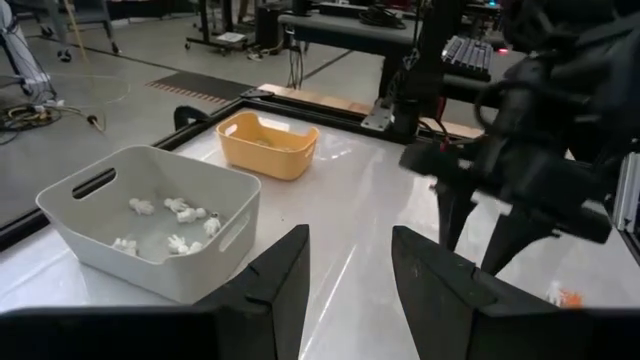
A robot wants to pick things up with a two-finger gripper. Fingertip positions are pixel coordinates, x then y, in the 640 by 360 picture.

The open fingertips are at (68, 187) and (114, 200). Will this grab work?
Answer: Yes

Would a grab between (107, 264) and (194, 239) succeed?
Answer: No

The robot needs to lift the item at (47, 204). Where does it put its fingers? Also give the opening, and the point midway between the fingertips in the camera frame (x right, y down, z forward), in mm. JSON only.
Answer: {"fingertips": [[52, 259], [147, 232]], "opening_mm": 85, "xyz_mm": [-228, 64, 332]}

